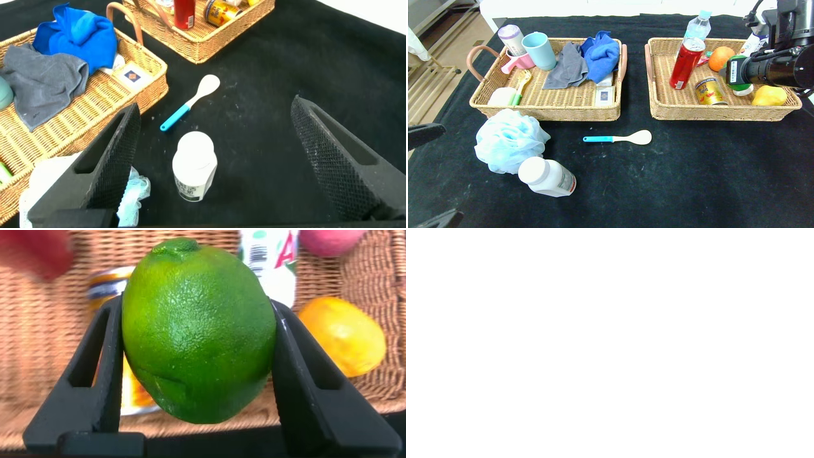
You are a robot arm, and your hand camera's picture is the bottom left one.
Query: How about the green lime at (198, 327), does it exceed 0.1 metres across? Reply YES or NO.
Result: NO
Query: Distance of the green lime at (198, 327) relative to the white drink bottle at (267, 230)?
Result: 15.7 centimetres
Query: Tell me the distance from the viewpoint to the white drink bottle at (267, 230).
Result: 21.0 centimetres
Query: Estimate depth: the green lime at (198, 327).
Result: 8.9 centimetres
